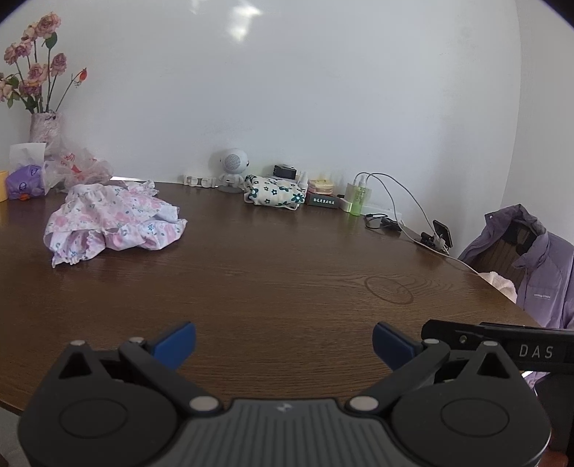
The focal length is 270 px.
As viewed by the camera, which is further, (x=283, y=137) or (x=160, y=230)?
(x=283, y=137)

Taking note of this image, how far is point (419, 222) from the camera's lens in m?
1.053

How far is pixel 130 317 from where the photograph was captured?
21.7 centimetres

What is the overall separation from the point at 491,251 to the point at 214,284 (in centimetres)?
104.3

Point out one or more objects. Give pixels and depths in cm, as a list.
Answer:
- white speaker [232,165]: 78.3 cm
- brown table [285,273]: 36.7 cm

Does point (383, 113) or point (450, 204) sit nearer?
point (383, 113)

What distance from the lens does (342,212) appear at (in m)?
0.827

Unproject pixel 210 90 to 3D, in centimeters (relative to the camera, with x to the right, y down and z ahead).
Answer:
(-23.5, -45.4, 75.0)

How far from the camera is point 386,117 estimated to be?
34.71 inches

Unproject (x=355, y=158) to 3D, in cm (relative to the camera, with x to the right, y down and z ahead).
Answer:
(23.9, -26.6, 91.5)

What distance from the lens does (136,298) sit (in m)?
0.246

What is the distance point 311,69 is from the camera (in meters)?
0.782

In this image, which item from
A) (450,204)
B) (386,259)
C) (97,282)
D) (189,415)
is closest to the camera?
(189,415)

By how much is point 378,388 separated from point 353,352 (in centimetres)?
19.2

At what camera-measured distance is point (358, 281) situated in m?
0.387

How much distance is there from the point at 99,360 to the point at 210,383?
12.3 centimetres

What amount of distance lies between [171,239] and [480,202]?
1.342 meters

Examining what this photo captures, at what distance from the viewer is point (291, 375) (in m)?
0.195
